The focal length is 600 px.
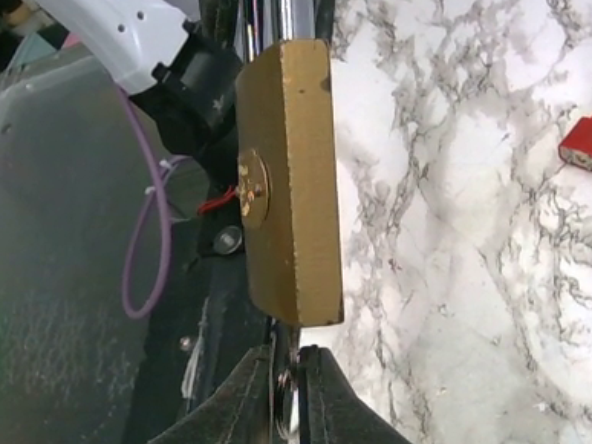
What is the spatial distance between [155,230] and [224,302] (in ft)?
0.446

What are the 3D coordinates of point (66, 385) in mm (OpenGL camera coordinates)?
(-215, -153, -554)

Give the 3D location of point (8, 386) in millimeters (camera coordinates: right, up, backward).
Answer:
(-288, -165, -592)

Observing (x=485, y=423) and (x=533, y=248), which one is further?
(x=533, y=248)

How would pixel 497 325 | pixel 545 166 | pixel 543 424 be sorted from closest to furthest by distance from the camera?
1. pixel 543 424
2. pixel 497 325
3. pixel 545 166

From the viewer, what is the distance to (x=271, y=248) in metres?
0.117

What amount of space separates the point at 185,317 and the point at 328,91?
0.449 meters

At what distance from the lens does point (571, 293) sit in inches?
15.22

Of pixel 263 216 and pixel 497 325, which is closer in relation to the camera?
pixel 263 216

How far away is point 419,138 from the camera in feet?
1.713

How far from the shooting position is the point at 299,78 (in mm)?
105

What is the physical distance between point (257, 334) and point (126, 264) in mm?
188

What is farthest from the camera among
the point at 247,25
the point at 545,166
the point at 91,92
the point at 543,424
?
the point at 91,92

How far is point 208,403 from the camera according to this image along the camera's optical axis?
4.03 inches

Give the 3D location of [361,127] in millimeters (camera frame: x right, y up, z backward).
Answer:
(61, 86, -563)

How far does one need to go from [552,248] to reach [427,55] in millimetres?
246

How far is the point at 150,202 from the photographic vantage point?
0.636 meters

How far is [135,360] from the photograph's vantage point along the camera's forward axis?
53.0 cm

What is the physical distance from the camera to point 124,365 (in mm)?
534

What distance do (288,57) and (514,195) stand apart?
38.1 centimetres

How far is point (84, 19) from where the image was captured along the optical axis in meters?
0.446

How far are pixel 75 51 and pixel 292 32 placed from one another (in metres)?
0.889

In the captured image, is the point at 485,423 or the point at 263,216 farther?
the point at 485,423
